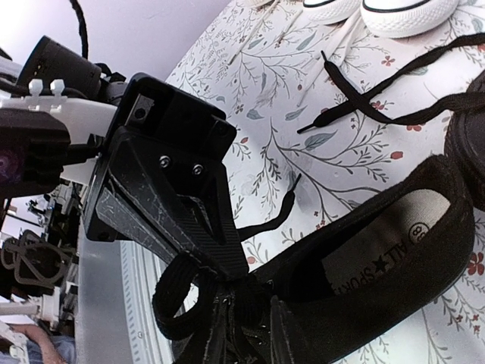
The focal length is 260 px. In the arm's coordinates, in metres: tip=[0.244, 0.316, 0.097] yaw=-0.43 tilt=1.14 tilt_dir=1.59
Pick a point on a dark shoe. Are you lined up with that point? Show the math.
Dark shoe: at (465, 134)
Spot straight below the gripper: (247, 312)
Gap right in the image ≈ 0.104 m
Gap up in the image ≈ 0.063 m
Image right, in the arm's axes = (cos(yaw), sin(yaw)) = (cos(-0.43), sin(-0.43)) = (0.909, -0.417)
Image up, in the arm's axes = (-sin(yaw), cos(yaw)) = (0.417, 0.909)
Move = gap right × image right + gap up × image up = 0.104 × (0.909, -0.417) + 0.063 × (0.417, 0.909) = (0.121, 0.014) m
Target = tip + move = (0.244, 0.316) + (0.121, 0.014) = (0.365, 0.330) m
Distance to move = √(0.121² + 0.014²) = 0.122 m
Lined up (within 0.02 m)? 0.122 ≥ 0.02, so no
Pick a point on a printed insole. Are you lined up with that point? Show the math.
Printed insole: at (371, 253)
Spot straight below the gripper: (247, 312)
Gap right in the image ≈ 0.032 m
Gap up in the image ≈ 0.028 m
Image right, in the arm's axes = (cos(yaw), sin(yaw)) = (cos(-0.43), sin(-0.43)) = (0.909, -0.417)
Image up, in the arm's axes = (-sin(yaw), cos(yaw)) = (0.417, 0.909)
Move = gap right × image right + gap up × image up = 0.032 × (0.909, -0.417) + 0.028 × (0.417, 0.909) = (0.041, 0.012) m
Target = tip + move = (0.244, 0.316) + (0.041, 0.012) = (0.285, 0.328) m
Distance to move = √(0.041² + 0.012²) = 0.043 m
Lined up (within 0.02 m)? 0.043 ≥ 0.02, so no
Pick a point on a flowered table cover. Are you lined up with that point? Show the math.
Flowered table cover: at (349, 159)
Spot straight below the gripper: (247, 312)
Gap right in the image ≈ 0.026 m
Gap up in the image ≈ 0.104 m
Image right, in the arm's axes = (cos(yaw), sin(yaw)) = (cos(-0.43), sin(-0.43)) = (0.909, -0.417)
Image up, in the arm's axes = (-sin(yaw), cos(yaw)) = (0.417, 0.909)
Move = gap right × image right + gap up × image up = 0.026 × (0.909, -0.417) + 0.104 × (0.417, 0.909) = (0.067, 0.084) m
Target = tip + move = (0.244, 0.316) + (0.067, 0.084) = (0.311, 0.400) m
Distance to move = √(0.067² + 0.084²) = 0.107 m
Lined up (within 0.02 m)? 0.107 ≥ 0.02, so no
